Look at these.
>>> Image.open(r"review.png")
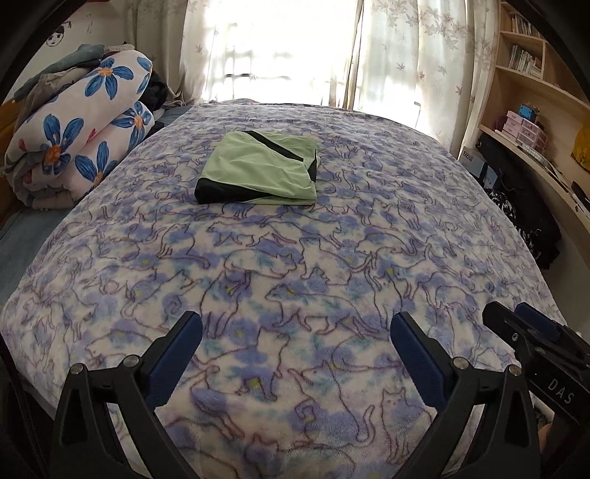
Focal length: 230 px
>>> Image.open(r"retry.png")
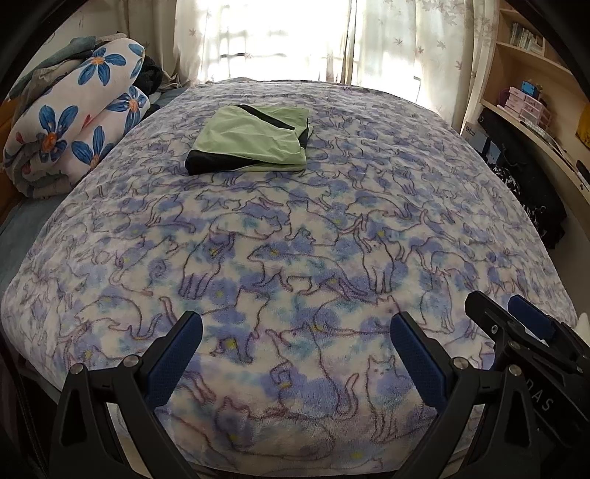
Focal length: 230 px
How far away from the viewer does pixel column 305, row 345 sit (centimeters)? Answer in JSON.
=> {"value_cm": 23.2}
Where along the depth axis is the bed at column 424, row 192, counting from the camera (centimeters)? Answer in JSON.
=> {"value_cm": 46.1}
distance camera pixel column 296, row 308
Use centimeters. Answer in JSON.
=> {"value_cm": 26.6}
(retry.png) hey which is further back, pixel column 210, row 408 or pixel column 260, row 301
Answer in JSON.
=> {"value": "pixel column 260, row 301"}
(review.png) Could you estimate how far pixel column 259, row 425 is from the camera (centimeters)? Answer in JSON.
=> {"value_cm": 18.2}
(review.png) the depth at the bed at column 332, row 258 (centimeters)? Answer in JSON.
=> {"value_cm": 38.6}
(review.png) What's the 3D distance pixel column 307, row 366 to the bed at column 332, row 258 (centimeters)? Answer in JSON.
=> {"value_cm": 19.4}
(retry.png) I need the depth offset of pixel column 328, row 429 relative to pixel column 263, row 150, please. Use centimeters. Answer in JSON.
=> {"value_cm": -30.1}
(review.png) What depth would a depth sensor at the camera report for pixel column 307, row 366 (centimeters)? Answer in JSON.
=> {"value_cm": 24.7}
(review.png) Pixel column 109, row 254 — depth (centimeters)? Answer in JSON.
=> {"value_cm": 33.4}
